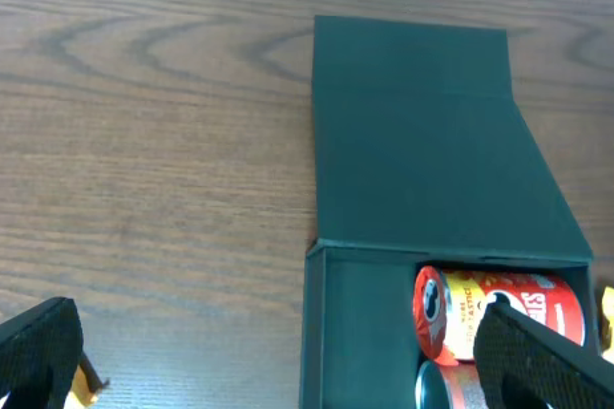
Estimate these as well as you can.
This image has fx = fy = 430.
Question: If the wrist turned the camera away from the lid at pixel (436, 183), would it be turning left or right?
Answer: Left

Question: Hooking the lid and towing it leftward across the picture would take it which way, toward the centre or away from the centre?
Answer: Toward the centre

